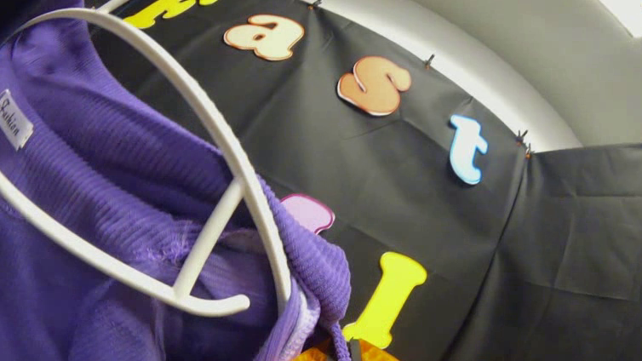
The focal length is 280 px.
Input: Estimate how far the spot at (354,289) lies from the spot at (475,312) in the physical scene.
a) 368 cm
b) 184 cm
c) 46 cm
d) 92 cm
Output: c)
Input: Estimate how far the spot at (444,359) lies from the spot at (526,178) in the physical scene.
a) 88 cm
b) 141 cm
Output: a)
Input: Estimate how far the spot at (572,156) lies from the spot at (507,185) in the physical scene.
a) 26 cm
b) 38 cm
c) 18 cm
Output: b)
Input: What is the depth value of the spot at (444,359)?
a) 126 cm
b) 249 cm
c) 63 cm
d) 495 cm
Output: c)
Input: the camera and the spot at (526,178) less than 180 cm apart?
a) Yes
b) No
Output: a)
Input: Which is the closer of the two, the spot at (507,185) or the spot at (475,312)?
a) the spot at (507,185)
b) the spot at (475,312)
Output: b)
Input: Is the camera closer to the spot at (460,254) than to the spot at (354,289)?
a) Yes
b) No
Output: b)
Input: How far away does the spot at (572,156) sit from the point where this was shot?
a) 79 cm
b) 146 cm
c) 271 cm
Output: a)
